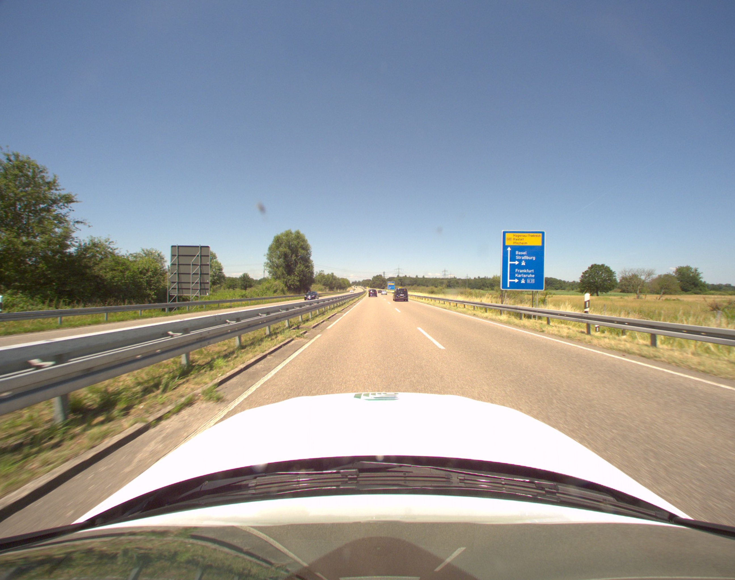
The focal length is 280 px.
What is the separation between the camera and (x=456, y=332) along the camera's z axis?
9683 millimetres

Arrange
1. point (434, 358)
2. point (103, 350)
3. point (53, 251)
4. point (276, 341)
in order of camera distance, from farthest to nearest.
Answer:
1. point (53, 251)
2. point (276, 341)
3. point (434, 358)
4. point (103, 350)

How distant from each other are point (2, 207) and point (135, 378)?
18.2 metres

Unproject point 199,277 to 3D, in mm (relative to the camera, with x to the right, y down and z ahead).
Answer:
(-14398, -887, 22906)

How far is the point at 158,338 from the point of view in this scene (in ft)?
16.0

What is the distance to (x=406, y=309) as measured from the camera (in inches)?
810

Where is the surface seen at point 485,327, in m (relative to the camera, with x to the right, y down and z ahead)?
(4.50, 1.54, 11.01)

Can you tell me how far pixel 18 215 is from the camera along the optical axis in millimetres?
15374

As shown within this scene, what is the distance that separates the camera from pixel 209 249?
75.5 feet

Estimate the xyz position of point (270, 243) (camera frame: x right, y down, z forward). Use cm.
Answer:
(-2332, -995, 6256)

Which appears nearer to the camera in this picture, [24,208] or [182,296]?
[24,208]

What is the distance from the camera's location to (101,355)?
3789 millimetres

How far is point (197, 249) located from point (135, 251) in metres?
5.51

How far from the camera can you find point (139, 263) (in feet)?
72.0

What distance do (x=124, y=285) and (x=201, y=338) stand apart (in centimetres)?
1864

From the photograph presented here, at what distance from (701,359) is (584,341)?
8.24ft

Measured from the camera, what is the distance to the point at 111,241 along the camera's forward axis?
59.9 feet

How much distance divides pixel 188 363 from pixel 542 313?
38.4ft

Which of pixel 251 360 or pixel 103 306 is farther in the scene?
pixel 103 306

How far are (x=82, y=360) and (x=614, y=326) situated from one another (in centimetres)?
1088

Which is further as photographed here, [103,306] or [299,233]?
[299,233]

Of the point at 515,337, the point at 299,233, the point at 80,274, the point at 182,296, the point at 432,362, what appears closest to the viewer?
the point at 432,362

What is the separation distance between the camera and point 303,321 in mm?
12427
